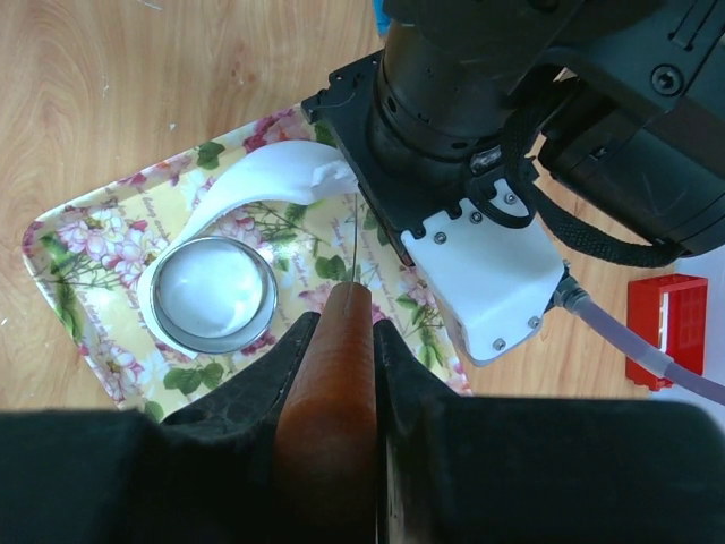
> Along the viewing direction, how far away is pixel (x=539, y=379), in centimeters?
42.8 centimeters.
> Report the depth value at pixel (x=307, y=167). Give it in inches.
11.4 inches.
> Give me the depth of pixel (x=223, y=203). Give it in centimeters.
29.6 centimeters.
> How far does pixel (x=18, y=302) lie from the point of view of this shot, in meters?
0.277 meters.
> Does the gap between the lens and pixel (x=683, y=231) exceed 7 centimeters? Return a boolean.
True
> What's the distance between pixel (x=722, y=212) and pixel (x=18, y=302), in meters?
0.331 meters.
